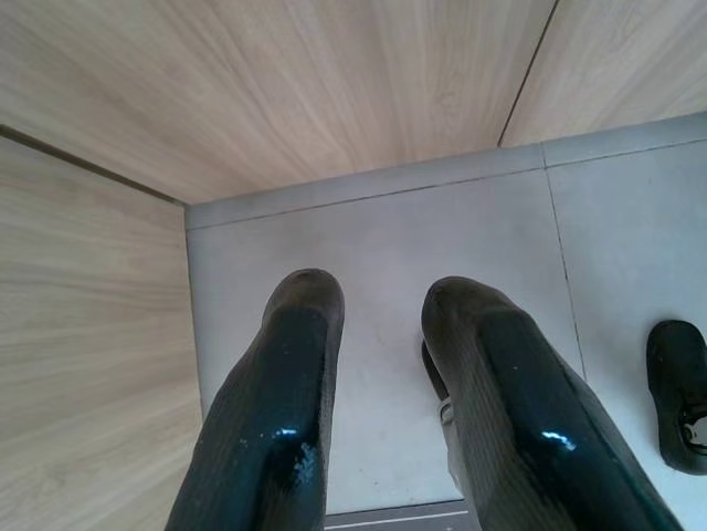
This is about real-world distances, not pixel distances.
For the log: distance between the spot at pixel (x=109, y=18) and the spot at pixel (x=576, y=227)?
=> ~600mm
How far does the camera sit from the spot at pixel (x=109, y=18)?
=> ~274mm
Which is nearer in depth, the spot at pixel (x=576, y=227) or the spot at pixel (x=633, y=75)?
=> the spot at pixel (x=633, y=75)
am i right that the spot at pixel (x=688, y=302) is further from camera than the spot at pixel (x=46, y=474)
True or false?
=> true
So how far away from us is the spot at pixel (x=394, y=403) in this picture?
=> ~654mm
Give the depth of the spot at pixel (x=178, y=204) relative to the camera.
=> ~685mm
